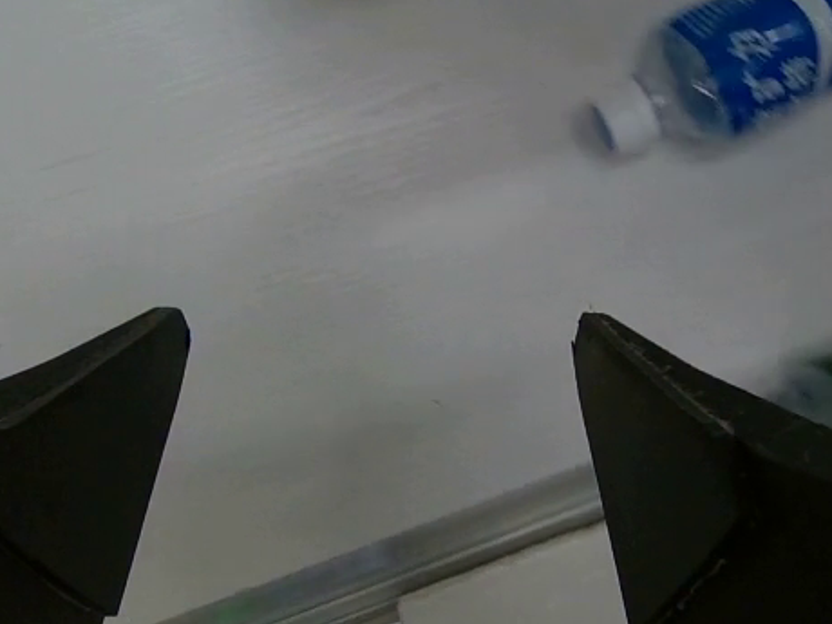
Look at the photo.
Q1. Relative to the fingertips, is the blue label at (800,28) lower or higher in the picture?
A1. higher

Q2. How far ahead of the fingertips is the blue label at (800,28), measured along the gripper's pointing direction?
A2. approximately 17.9 cm

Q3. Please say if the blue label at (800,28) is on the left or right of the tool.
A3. right

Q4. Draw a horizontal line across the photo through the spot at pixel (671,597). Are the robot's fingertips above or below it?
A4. above

